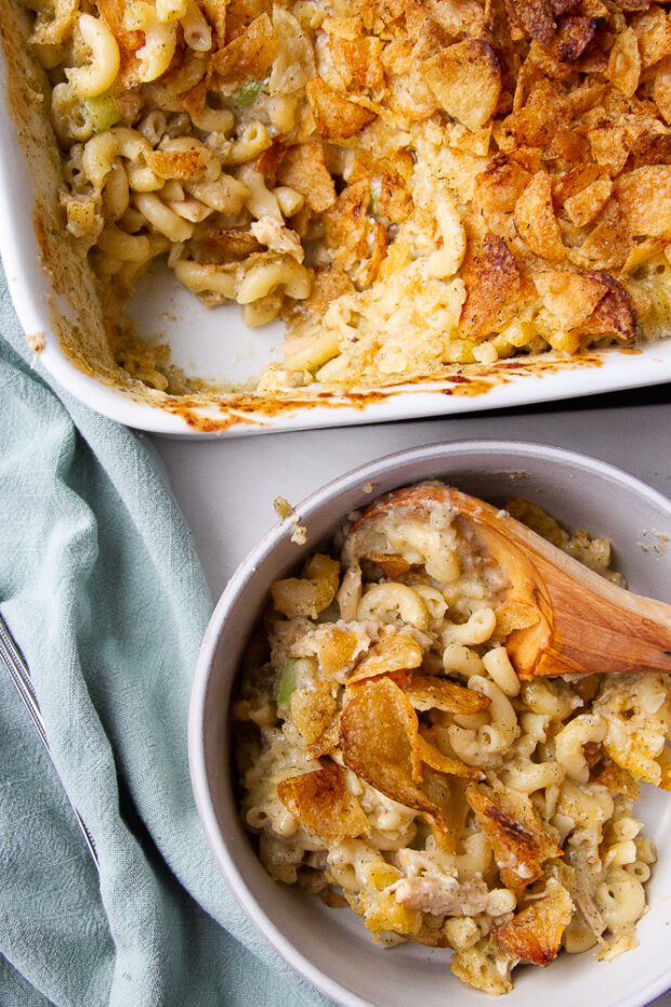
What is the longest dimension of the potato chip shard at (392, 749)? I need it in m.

about 0.048m

